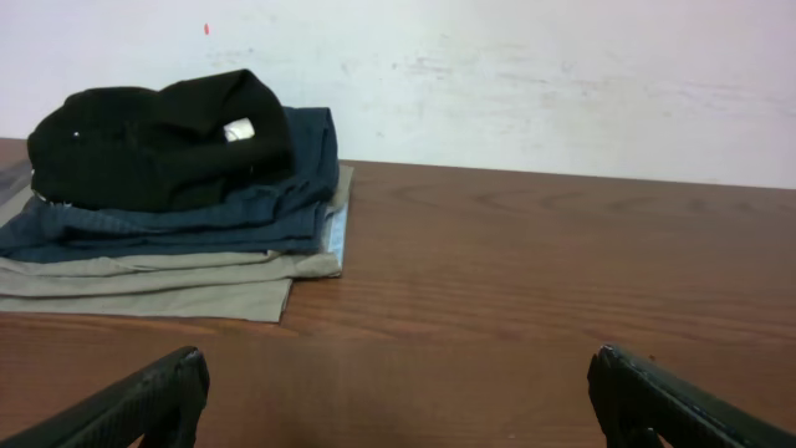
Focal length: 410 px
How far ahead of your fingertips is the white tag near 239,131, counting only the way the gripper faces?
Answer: 13.7 inches.
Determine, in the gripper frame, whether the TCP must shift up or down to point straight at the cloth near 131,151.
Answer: Down.
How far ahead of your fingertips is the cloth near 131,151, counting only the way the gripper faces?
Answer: 11.2 inches.
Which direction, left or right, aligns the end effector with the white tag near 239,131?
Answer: Left.
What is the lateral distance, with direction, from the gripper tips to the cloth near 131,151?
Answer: Left 9.7 inches.
